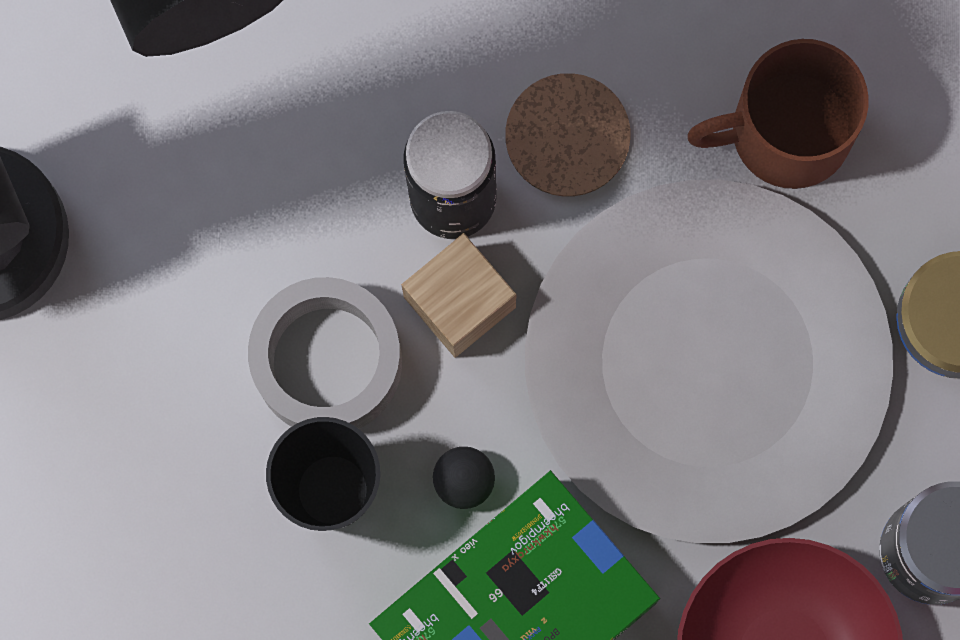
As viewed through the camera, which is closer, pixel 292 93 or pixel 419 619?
pixel 419 619

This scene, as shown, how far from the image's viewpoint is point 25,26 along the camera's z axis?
6.674 ft

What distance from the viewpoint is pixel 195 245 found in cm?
200.7

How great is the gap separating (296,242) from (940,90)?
0.467 metres

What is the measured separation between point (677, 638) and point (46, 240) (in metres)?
0.512

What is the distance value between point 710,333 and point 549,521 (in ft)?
0.616

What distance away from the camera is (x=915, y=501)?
186.4cm

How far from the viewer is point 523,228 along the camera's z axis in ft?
6.583

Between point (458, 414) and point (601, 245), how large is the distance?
0.506 feet

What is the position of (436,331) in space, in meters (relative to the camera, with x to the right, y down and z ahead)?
(-0.030, 0.008, 1.967)

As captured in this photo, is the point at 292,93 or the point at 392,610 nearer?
the point at 392,610

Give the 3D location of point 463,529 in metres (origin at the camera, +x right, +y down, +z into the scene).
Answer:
(-0.011, 0.145, 1.972)

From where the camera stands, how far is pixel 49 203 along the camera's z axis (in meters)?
1.977

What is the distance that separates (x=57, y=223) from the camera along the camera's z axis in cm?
197.6

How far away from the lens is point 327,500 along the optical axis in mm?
1973

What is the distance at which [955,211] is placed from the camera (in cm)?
200.5
